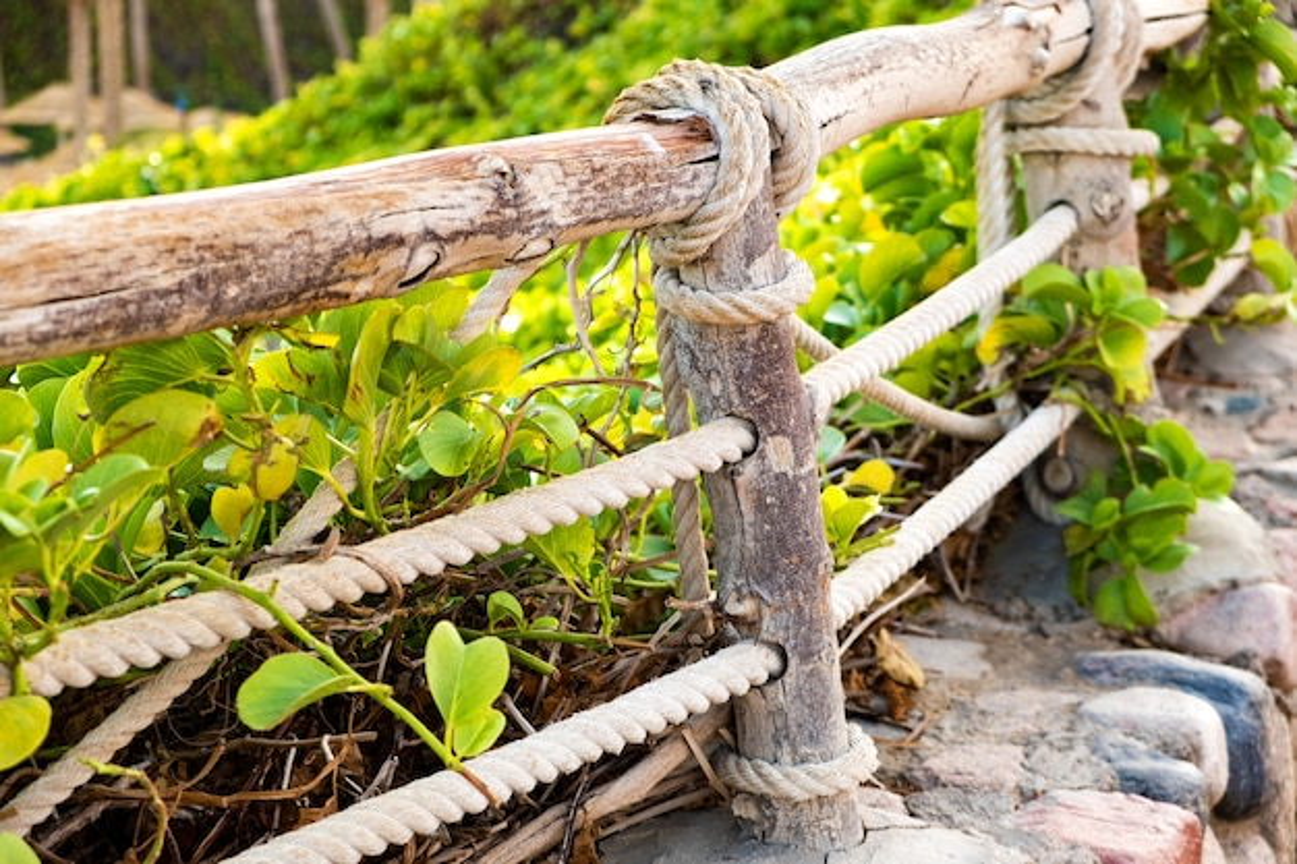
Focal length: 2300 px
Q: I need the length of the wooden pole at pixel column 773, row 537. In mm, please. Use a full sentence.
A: The true length of the wooden pole at pixel column 773, row 537, not its pixel size, is 697 mm.
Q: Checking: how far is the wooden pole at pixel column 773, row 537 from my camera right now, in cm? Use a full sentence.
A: The range from the camera to the wooden pole at pixel column 773, row 537 is 237.1 cm.
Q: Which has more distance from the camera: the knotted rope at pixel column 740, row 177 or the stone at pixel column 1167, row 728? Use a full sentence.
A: Between the stone at pixel column 1167, row 728 and the knotted rope at pixel column 740, row 177, the greater distance from the camera belongs to the stone.
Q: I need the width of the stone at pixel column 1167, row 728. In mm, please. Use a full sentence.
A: Measured across, the stone at pixel column 1167, row 728 comes to 174 mm.
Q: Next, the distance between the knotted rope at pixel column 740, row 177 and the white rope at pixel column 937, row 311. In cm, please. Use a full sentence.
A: A string stretched from the knotted rope at pixel column 740, row 177 to the white rope at pixel column 937, row 311 would measure 55.8 cm.
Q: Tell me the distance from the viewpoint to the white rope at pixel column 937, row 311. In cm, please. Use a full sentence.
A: Looking through the camera, the white rope at pixel column 937, row 311 is about 275.1 cm away.
